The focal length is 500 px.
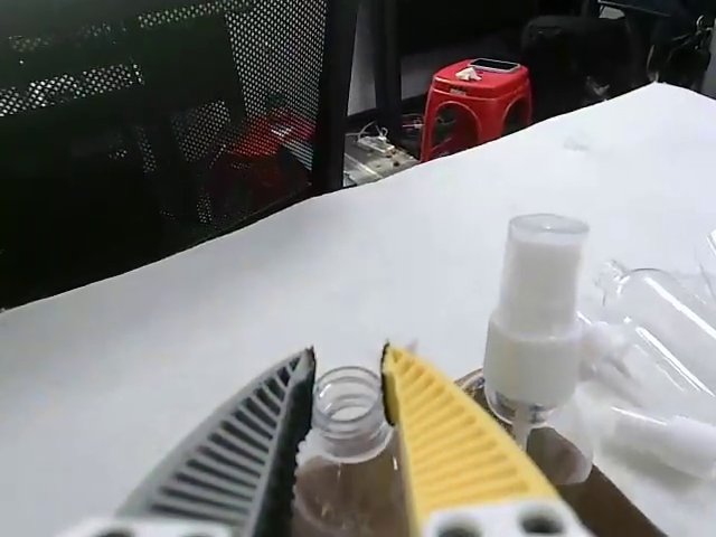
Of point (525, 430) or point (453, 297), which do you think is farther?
point (453, 297)

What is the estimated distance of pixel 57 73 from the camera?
0.405 m

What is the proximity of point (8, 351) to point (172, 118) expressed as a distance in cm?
24.4

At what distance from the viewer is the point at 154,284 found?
14.90 inches

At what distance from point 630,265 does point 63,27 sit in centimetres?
45.3

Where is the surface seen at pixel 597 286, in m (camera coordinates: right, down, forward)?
(0.159, 0.014, 0.336)

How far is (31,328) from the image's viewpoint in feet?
1.139

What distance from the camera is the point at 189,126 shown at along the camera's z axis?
481 millimetres

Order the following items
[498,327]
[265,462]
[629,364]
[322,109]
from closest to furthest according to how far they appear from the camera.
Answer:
[265,462], [498,327], [629,364], [322,109]

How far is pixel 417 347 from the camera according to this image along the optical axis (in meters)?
0.305

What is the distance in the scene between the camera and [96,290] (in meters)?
0.377

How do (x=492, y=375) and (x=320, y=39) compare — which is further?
(x=320, y=39)

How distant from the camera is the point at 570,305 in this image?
0.413 ft

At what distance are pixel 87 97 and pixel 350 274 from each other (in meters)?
0.273

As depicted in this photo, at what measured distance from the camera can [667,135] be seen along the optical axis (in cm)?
52.0

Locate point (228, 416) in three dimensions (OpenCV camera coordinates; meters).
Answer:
(-0.026, 0.030, 0.099)

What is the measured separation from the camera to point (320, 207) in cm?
45.2

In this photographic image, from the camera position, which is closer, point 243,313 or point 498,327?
point 498,327

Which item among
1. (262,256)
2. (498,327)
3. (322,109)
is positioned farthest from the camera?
(322,109)

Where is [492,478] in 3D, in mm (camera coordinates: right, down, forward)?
(23, 36, 86)

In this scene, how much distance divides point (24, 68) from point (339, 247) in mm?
282

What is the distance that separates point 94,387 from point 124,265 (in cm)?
26.1

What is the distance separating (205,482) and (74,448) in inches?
8.99
